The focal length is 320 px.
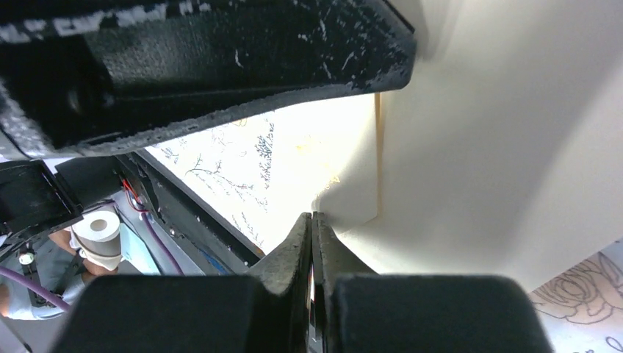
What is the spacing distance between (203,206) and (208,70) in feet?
0.79

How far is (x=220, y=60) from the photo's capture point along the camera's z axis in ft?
0.22

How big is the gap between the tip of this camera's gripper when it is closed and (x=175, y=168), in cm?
17.8

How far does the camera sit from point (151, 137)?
0.216 ft

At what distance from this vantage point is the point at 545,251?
85 mm

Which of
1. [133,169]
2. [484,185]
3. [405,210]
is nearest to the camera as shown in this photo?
[484,185]

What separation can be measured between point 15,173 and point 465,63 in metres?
0.45

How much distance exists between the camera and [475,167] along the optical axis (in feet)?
0.28

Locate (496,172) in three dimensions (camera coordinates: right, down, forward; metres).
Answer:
(0.048, -0.002, 0.084)

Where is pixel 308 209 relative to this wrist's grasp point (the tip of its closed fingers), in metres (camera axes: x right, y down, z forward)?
(-0.002, -0.004, 0.009)

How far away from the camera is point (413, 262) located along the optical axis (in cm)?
12.4

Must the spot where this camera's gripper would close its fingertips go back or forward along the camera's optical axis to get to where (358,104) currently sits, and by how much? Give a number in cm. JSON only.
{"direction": "back", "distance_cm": 4.5}

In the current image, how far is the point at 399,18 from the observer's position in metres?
0.07

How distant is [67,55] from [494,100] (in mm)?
91

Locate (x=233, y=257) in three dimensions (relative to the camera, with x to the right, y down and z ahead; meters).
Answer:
(-0.073, 0.069, 0.285)

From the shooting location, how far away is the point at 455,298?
0.03 meters

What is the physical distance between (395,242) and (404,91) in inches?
2.40

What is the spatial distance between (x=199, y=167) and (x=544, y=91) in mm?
215

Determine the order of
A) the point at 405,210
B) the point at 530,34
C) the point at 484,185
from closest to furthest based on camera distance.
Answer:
the point at 530,34, the point at 484,185, the point at 405,210

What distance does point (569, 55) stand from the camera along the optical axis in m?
0.06

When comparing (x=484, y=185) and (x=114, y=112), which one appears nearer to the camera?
(x=114, y=112)

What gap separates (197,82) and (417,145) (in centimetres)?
6.4

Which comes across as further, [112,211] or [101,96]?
[112,211]

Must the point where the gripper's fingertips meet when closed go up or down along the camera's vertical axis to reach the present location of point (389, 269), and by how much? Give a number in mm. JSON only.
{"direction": "down", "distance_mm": 20}

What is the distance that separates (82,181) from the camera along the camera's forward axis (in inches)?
15.22

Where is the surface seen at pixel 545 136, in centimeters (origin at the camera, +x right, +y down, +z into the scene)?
(5.3, -1.0, 7.2)

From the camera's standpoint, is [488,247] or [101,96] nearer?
[101,96]
